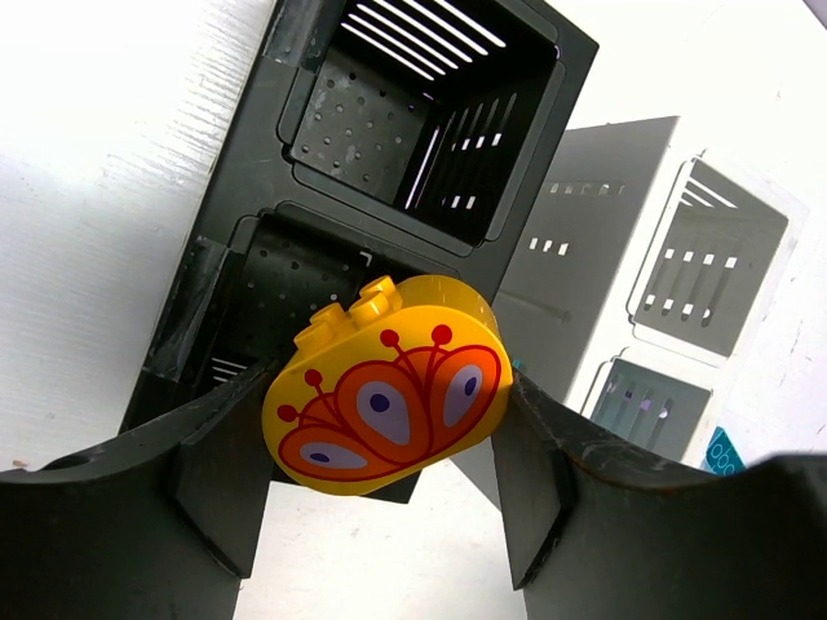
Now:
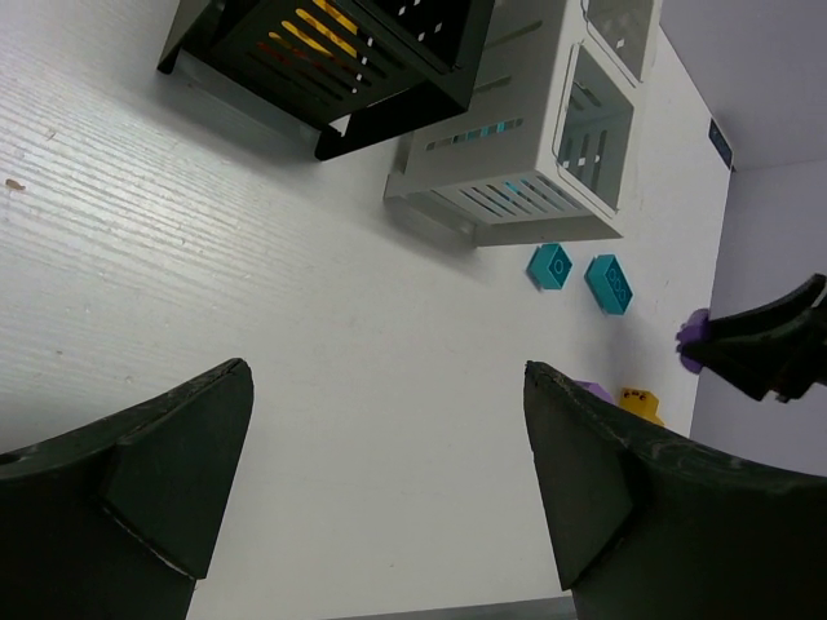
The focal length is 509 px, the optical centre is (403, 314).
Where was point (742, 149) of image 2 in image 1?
out of view
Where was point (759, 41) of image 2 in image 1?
out of view
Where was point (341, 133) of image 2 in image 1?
hidden
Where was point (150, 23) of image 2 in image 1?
[145, 296]
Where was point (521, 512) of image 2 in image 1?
out of view
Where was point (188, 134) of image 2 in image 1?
hidden
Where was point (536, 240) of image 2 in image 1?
hidden
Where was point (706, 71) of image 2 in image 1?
out of view
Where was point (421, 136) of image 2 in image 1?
hidden
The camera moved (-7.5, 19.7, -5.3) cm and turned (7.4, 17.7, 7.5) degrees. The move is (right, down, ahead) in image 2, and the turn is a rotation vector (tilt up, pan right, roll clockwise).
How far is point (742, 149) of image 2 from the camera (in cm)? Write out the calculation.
Same point in image 1: out of view, so can't triangulate
Estimated depth: about 83.6 cm
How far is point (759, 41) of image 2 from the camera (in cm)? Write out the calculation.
Same point in image 1: out of view, so can't triangulate
Estimated depth: about 63.2 cm
